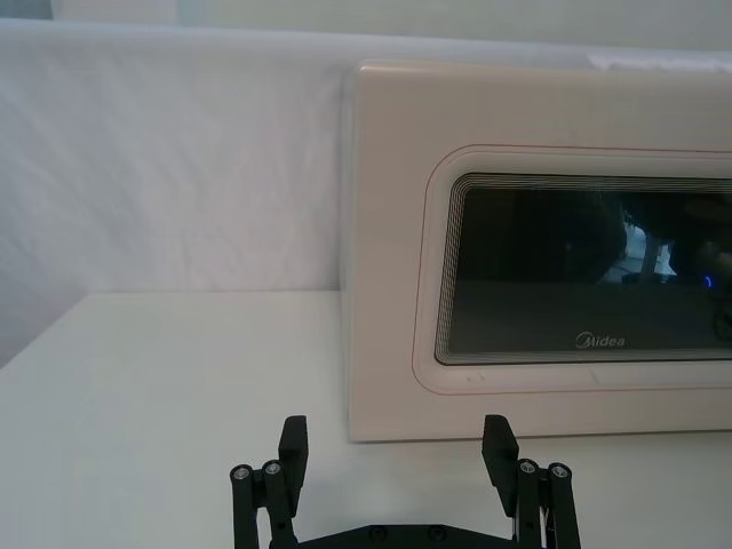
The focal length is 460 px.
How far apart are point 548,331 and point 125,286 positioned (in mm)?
486

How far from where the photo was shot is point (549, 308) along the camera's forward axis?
0.907ft

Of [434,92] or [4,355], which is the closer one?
[434,92]

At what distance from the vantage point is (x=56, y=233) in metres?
0.517

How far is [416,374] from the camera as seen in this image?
280 millimetres

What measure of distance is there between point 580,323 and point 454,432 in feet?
0.357

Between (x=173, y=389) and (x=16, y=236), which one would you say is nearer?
(x=173, y=389)

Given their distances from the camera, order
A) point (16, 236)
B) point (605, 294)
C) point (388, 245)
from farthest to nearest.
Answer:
point (16, 236), point (605, 294), point (388, 245)

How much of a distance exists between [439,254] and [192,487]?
220mm

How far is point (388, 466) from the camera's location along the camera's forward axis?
0.305 meters

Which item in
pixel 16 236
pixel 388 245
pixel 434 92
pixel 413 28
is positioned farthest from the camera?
pixel 413 28

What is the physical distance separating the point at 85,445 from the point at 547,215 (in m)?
0.349

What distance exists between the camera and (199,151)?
497mm

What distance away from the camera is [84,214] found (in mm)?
511

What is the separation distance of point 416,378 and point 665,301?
0.163m

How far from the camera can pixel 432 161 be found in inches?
9.04

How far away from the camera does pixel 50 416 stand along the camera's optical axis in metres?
0.349

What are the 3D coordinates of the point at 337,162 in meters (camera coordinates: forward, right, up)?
(0.521, -0.037, 0.127)

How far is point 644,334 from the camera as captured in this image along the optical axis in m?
0.291

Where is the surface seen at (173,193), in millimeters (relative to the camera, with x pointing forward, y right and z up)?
(512, -223, 91)

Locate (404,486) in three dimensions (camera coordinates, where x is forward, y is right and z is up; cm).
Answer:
(28.8, 2.2, -13.6)

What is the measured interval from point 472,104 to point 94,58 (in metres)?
0.423

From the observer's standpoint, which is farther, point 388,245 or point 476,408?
point 476,408
